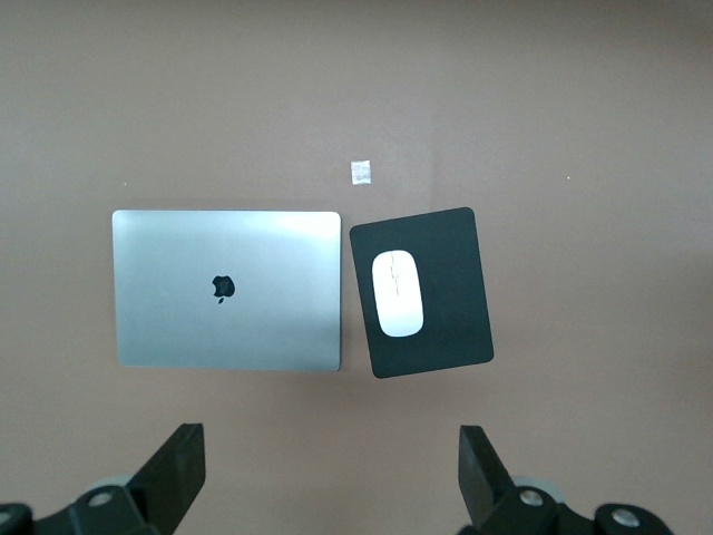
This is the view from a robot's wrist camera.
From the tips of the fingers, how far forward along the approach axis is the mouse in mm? 401
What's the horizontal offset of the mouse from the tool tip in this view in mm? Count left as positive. -55
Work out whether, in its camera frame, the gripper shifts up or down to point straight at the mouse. up
